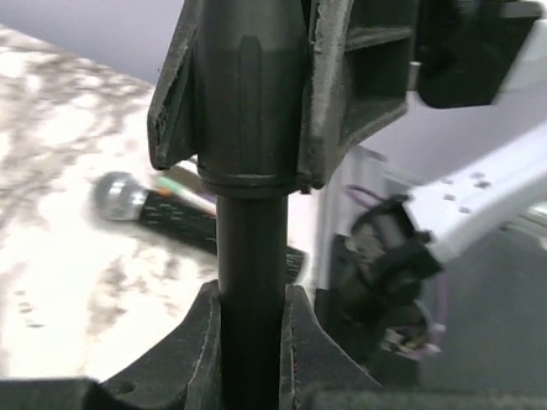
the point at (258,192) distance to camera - 10.2 cm.
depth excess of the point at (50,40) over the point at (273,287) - 58.7 cm.
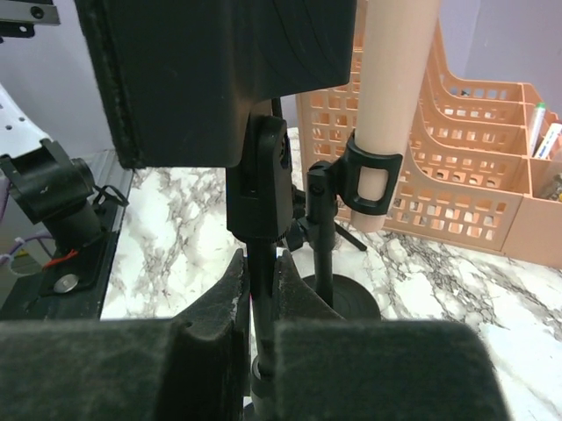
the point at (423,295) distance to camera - 37.7 cm.
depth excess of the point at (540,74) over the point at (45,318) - 19.8 cm.
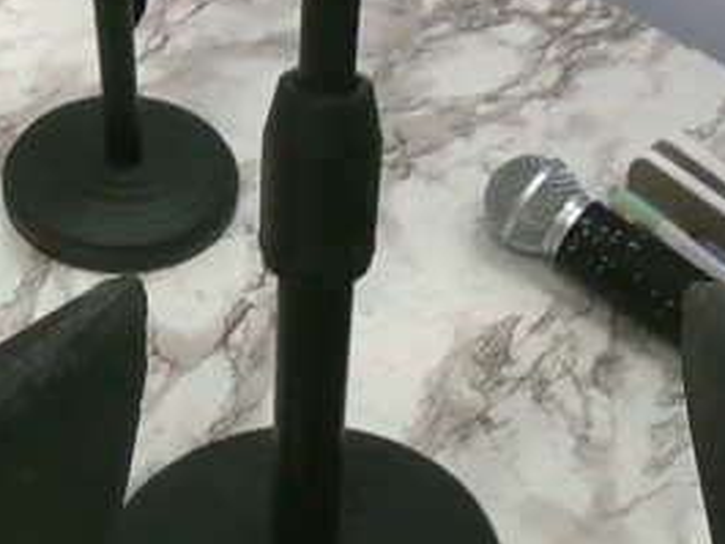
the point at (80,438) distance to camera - 12.7 cm.
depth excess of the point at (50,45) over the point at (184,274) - 9.3 cm.
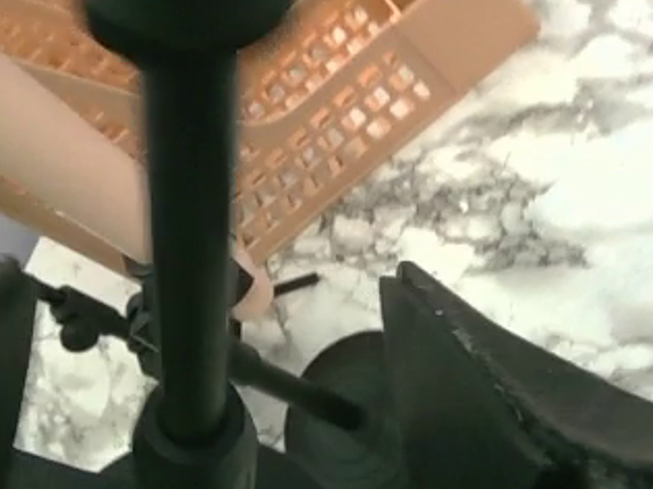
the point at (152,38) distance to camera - 6.6 cm.
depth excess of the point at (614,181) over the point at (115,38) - 39.9 cm.
